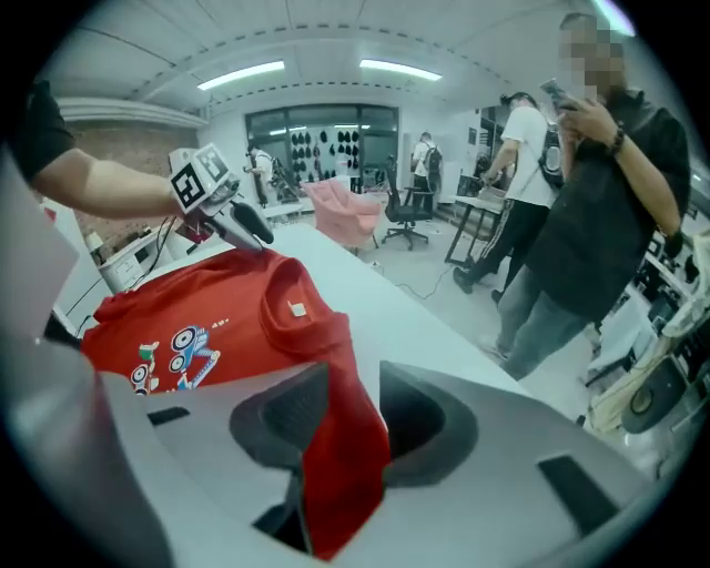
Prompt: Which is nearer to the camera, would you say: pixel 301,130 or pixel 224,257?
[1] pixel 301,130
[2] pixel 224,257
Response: [2] pixel 224,257

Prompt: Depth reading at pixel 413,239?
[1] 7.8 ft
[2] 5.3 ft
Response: [1] 7.8 ft

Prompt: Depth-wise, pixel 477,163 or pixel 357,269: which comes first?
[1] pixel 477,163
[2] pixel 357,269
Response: [2] pixel 357,269

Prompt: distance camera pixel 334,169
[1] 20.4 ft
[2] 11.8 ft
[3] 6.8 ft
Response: [2] 11.8 ft

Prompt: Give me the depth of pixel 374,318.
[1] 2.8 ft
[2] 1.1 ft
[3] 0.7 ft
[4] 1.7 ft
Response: [3] 0.7 ft

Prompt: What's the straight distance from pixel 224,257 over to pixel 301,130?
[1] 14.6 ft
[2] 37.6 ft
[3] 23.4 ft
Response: [1] 14.6 ft

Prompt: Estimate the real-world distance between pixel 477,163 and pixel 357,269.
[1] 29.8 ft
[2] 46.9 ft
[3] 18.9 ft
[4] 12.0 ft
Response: [3] 18.9 ft

